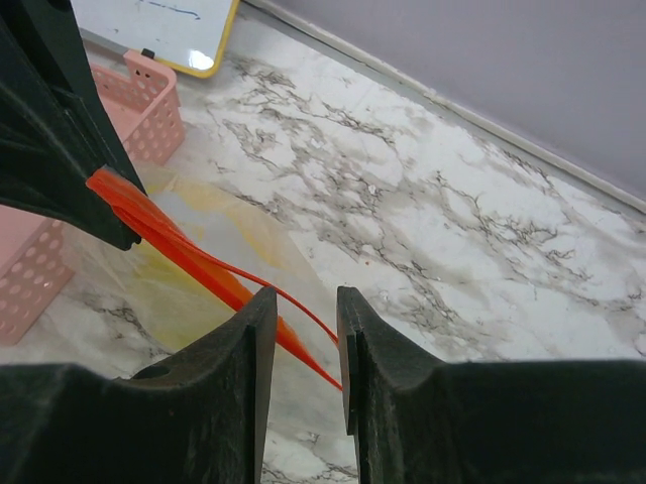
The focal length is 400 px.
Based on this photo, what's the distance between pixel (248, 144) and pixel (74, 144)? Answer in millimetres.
~347mm
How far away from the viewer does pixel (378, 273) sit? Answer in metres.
~0.40m
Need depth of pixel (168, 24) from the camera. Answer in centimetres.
~45cm
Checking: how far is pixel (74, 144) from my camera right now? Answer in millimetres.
~118mm
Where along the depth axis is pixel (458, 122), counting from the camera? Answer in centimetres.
~49cm
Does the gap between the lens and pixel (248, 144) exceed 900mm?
no
